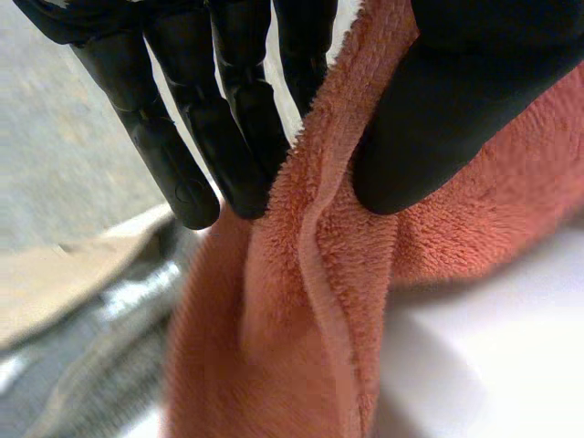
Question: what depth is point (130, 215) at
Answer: 551 millimeters

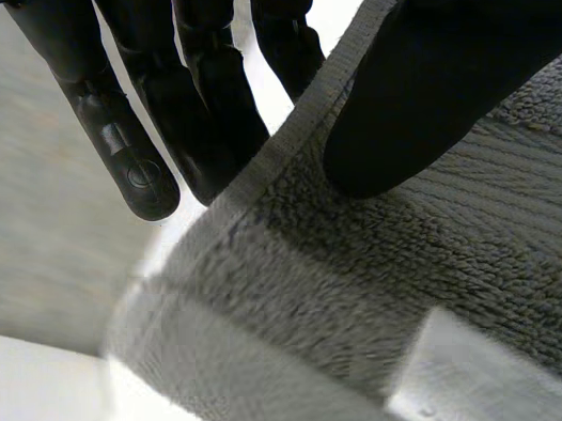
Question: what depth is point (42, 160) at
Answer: 539 millimeters

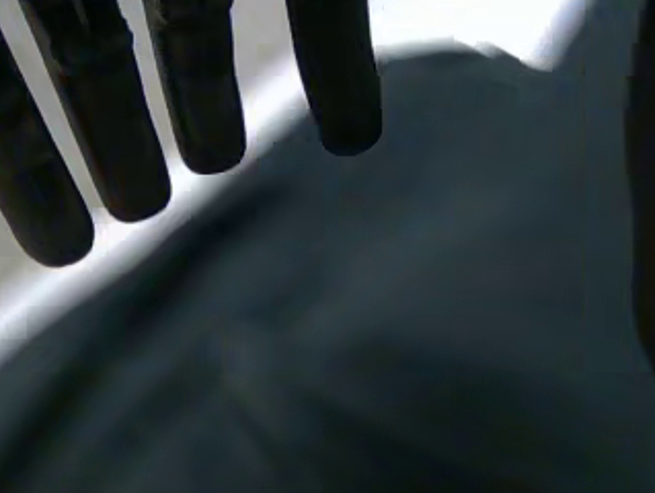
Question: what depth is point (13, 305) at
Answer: 669 millimeters

